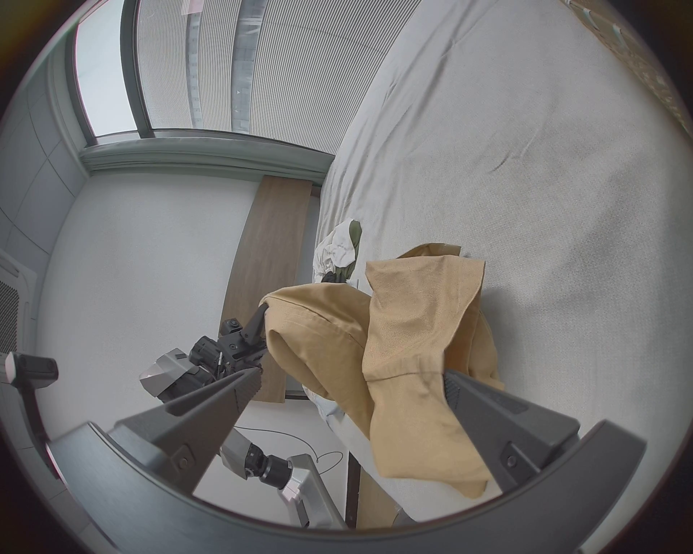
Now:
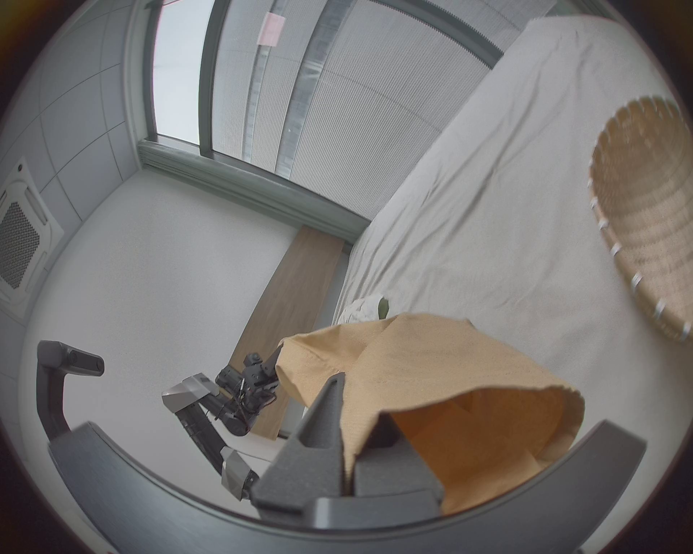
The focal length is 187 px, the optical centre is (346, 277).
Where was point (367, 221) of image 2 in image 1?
[332, 155]
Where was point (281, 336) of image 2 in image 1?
[262, 295]
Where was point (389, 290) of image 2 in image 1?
[359, 210]
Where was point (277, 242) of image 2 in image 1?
[240, 201]
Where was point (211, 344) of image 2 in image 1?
[196, 324]
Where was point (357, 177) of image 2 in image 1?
[310, 109]
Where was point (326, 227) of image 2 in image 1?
[288, 171]
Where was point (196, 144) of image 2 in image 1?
[134, 130]
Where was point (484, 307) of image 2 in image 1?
[475, 176]
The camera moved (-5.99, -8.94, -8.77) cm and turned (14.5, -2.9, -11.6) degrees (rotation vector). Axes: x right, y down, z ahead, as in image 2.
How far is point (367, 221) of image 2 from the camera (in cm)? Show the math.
Match in image 1: (332, 155)
Lens distortion: too large to triangulate
Depth by eye ≈ 144.2 cm
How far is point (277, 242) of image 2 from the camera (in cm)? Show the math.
Match in image 1: (240, 201)
Lens distortion: too large to triangulate
Depth by eye ≈ 144.9 cm
